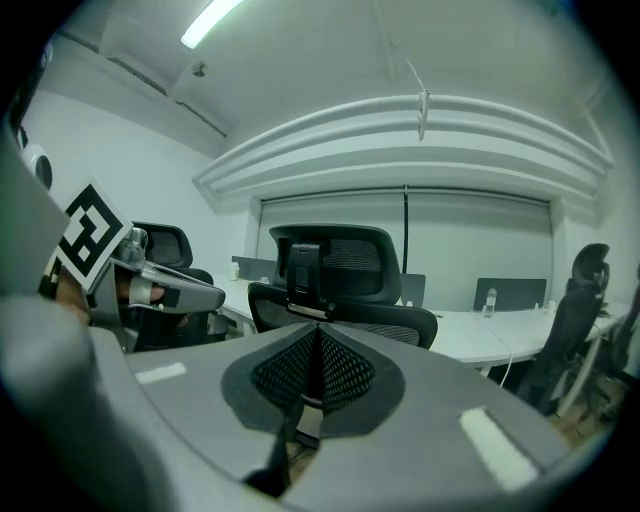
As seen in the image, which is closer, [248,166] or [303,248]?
[303,248]

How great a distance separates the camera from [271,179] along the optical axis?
165.4cm

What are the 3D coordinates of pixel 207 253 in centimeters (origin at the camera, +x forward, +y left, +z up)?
(196.9, 170.4, -0.9)

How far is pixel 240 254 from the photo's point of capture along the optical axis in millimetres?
1737

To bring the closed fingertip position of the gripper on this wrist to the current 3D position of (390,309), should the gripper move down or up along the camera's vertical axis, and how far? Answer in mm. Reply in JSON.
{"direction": "down", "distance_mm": 54}

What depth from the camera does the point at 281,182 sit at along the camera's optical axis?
160.5cm

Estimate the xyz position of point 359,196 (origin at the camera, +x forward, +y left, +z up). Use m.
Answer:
(1.412, -0.383, 0.557)

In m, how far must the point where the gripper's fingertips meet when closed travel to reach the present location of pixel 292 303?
0.20

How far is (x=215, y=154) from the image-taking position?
2.00m

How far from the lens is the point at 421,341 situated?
25.4cm

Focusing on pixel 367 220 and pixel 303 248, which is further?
pixel 367 220

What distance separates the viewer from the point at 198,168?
1776 mm

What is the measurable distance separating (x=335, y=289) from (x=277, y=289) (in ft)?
0.46

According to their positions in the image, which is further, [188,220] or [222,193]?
[222,193]

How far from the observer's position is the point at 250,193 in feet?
5.82

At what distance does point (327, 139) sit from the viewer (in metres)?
1.02

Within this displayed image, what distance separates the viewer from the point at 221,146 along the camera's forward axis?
206.5 centimetres

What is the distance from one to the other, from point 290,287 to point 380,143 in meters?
1.36

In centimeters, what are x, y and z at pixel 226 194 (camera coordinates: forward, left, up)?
(202.1, 144.6, 89.9)

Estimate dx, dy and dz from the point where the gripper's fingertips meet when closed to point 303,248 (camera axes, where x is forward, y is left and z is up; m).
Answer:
(0.158, 0.023, 0.061)

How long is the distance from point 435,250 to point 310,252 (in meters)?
1.29

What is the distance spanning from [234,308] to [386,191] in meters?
1.52

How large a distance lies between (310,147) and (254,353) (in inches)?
65.82

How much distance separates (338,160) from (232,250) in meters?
1.65

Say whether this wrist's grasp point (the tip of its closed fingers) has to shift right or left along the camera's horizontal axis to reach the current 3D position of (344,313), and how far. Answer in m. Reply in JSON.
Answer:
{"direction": "right", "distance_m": 0.053}

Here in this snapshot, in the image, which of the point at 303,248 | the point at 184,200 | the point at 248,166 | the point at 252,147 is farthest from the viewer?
the point at 184,200

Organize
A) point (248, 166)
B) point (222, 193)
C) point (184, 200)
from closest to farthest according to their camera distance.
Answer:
point (248, 166), point (184, 200), point (222, 193)
